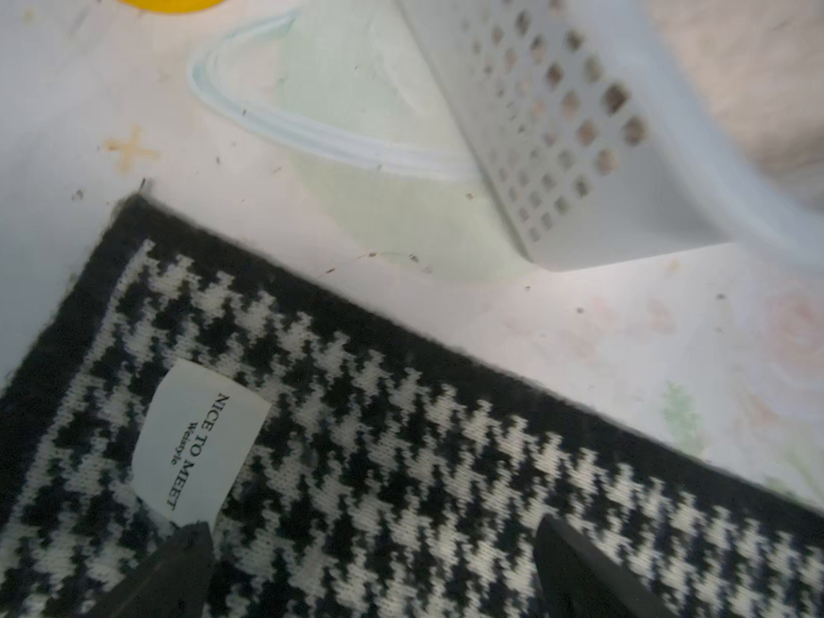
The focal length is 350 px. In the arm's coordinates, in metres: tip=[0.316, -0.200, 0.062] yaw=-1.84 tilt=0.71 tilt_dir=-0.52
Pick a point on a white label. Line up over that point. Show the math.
White label: pixel (199, 445)
Spot straight below the gripper: (349, 482)
Gap right in the image ≈ -0.060 m
Gap up in the image ≈ 0.016 m
Image right, in the arm's axes = (cos(yaw), sin(yaw)) = (cos(-1.84), sin(-1.84)) = (-0.266, -0.964)
Image up, in the arm's axes = (-sin(yaw), cos(yaw)) = (0.964, -0.266)
Move = gap right × image right + gap up × image up = -0.060 × (-0.266, -0.964) + 0.016 × (0.964, -0.266) = (0.031, 0.054) m
New position = tip + move = (0.316, -0.200) + (0.031, 0.054) = (0.347, -0.146) m
Length of the move = √(0.031² + 0.054²) = 0.062 m
Lined up already (within 0.02 m)? 0.062 ≥ 0.02, so no
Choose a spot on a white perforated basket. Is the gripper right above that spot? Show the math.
White perforated basket: pixel (558, 134)
Spot straight below the gripper: (349, 482)
Gap right in the image ≈ 0.055 m
Gap up in the image ≈ 0.108 m
Image right, in the arm's axes = (cos(yaw), sin(yaw)) = (cos(-1.84), sin(-1.84)) = (-0.266, -0.964)
Image up, in the arm's axes = (-sin(yaw), cos(yaw)) = (0.964, -0.266)
Move = gap right × image right + gap up × image up = 0.055 × (-0.266, -0.964) + 0.108 × (0.964, -0.266) = (0.089, -0.082) m
New position = tip + move = (0.316, -0.200) + (0.089, -0.082) = (0.405, -0.282) m
Length of the move = √(0.089² + (-0.082)²) = 0.121 m
Lined up (within 0.02 m)? 0.121 ≥ 0.02, so no
